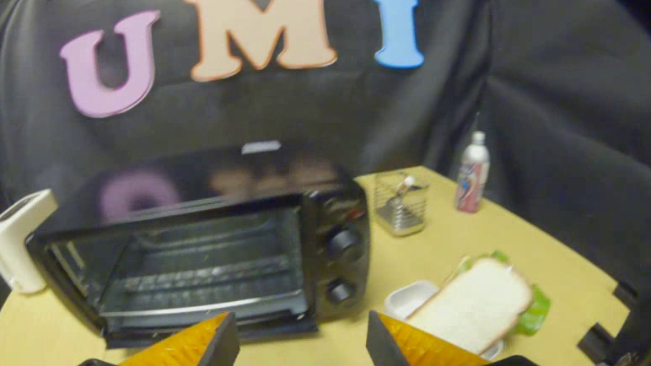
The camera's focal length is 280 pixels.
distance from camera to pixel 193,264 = 33.8 cm
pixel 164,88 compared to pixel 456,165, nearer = Pixel 164,88
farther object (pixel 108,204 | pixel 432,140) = Pixel 432,140
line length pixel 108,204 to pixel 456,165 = 100.8 cm
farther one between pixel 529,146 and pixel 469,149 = Pixel 529,146
